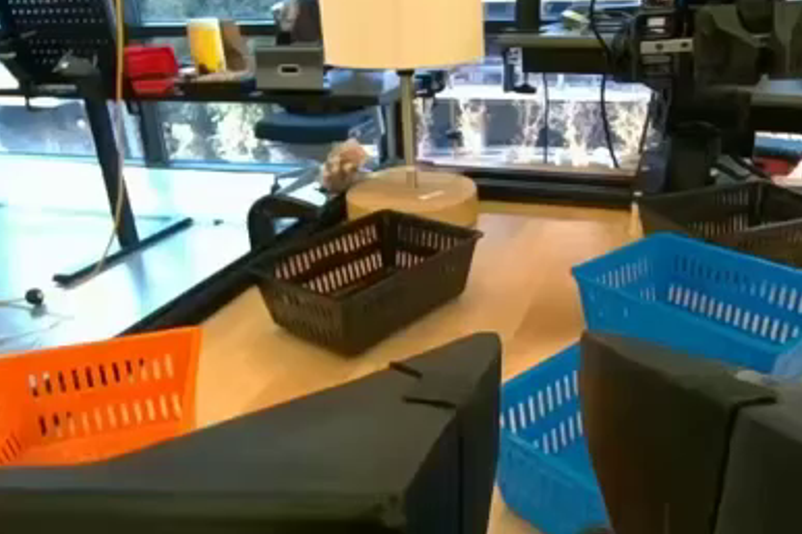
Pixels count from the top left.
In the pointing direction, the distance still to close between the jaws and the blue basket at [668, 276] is 15.5 in.
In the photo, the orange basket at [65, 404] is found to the left of the gripper.
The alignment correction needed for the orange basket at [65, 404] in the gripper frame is 9.8 in left and 6.2 in down.
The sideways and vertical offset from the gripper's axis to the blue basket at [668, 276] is 5.4 in right and 5.6 in down.
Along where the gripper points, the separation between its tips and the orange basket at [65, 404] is 9.1 in.
